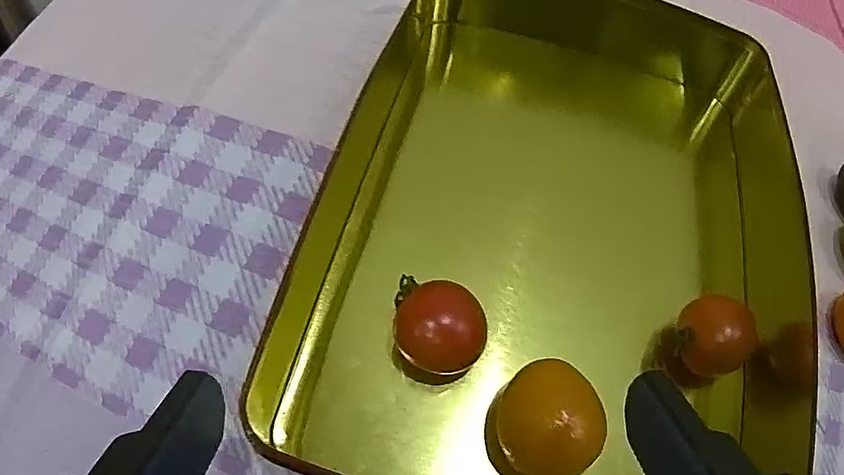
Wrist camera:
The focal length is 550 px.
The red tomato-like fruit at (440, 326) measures 3 centimeters across.
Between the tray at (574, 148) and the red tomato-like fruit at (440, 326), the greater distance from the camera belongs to the tray.
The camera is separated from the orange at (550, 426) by 15 centimeters.
